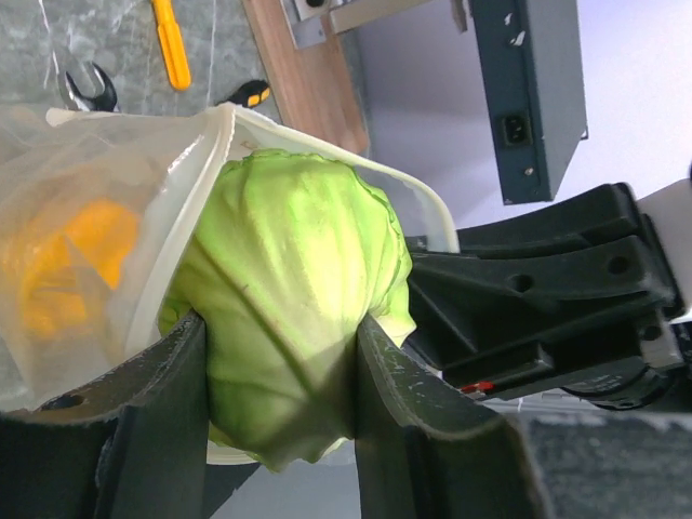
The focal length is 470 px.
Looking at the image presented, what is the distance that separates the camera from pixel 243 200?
120 millimetres

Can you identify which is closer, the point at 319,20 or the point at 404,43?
the point at 319,20

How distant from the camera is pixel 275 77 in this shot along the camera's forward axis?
0.56m

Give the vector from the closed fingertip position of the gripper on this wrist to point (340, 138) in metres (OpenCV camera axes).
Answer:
(0.008, -0.197, 0.546)

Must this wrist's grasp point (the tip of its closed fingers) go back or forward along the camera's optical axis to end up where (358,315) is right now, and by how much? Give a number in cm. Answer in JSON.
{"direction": "back", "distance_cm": 2.0}

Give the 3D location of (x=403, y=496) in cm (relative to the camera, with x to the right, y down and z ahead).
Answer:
(0.9, 3.6, 7.2)

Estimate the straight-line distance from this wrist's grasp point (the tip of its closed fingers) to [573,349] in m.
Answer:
0.12

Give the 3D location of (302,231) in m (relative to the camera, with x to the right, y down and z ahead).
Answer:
(-0.011, -0.007, 0.120)

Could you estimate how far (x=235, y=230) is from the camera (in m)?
0.12

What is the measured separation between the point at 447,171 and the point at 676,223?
65.8 centimetres

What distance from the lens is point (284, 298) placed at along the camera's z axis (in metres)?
0.12

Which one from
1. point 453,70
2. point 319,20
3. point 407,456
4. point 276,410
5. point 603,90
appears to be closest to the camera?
point 407,456

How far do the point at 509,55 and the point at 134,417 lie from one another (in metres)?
0.41

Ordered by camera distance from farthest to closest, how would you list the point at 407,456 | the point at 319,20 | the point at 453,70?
the point at 453,70 > the point at 319,20 > the point at 407,456

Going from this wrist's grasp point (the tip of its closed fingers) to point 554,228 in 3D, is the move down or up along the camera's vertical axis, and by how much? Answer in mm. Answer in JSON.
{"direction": "up", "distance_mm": 31}

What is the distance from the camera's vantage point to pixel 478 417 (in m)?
0.07

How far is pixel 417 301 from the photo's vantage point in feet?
0.69

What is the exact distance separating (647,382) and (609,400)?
2.0cm

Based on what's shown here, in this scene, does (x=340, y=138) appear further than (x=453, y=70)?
No

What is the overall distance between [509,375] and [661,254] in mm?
74

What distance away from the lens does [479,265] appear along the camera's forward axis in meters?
0.20

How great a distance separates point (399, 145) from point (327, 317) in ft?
2.52

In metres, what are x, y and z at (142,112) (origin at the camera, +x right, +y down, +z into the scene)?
(-0.174, -0.125, 0.384)

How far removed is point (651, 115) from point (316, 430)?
760 mm

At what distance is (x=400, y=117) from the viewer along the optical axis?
838 mm

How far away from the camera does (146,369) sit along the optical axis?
0.09m
